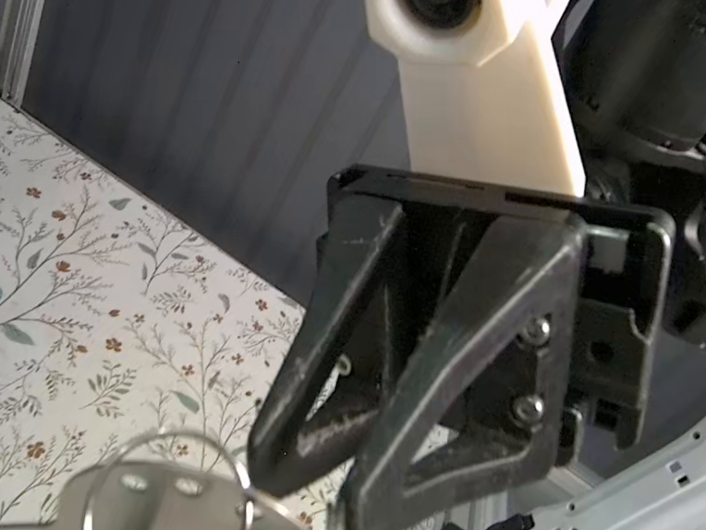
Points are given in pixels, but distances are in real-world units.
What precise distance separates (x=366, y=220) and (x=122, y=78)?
710mm

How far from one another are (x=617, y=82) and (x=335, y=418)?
0.141 m

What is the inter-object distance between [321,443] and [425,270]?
0.186ft

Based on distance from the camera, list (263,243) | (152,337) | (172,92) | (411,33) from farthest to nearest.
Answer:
(263,243) > (172,92) > (152,337) > (411,33)

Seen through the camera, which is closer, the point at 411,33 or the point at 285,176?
the point at 411,33

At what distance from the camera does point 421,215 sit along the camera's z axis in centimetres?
17.9

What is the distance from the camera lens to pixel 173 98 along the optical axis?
2.550 feet

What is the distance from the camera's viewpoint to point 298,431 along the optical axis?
0.145m

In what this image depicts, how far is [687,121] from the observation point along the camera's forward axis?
20.9cm

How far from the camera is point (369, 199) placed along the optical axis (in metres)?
0.186

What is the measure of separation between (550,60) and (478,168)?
41 mm

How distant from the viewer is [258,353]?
28.46 inches

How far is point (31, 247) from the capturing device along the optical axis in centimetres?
65.3

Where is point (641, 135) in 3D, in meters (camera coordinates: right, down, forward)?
(0.098, -0.042, 0.214)

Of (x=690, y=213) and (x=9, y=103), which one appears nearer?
(x=690, y=213)

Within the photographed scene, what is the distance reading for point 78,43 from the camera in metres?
0.777

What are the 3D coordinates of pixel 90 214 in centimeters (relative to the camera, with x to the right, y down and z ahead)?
(-31.4, -5.8, 72.8)

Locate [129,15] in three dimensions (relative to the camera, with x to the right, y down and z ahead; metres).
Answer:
(-0.275, -0.288, 0.740)

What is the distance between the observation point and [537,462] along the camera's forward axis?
17.4 cm

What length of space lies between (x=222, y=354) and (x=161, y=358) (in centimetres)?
7.2

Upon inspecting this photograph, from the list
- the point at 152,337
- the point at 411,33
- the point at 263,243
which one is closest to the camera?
the point at 411,33

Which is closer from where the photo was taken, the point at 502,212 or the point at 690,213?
the point at 502,212

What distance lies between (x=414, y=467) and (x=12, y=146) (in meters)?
0.751
